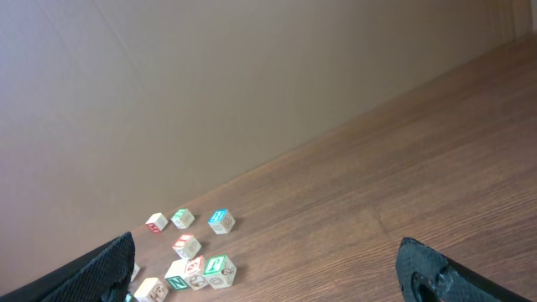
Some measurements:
Question: does the airplane cube at (221, 221) fall within 0.2 m of gripper tips
A. No
B. Yes
Answer: A

